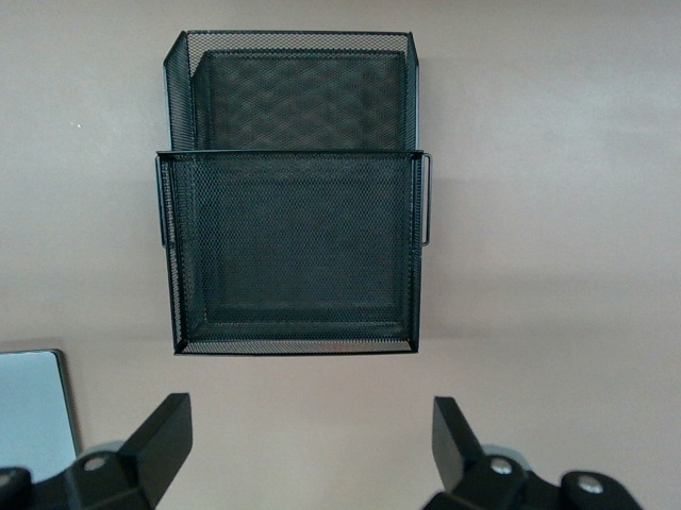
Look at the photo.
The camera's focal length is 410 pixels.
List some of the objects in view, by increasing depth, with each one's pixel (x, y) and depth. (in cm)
black mesh metal basket: [226, 89]; 51.2 cm
black mesh metal basket: [269, 252]; 54.2 cm

